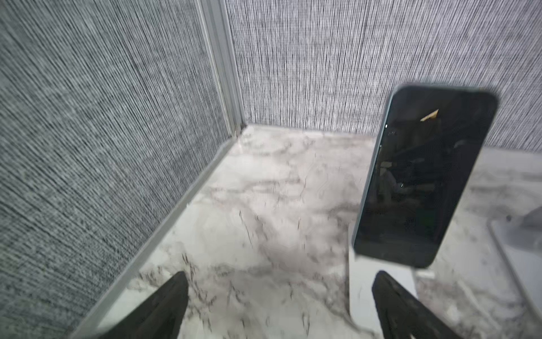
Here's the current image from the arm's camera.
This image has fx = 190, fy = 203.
If the gripper must move toward the dark phone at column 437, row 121, should it shift right or left in the camera image?
right
If this image were split down the middle into two tiles, which tile would hold the dark phone, right or left?
right
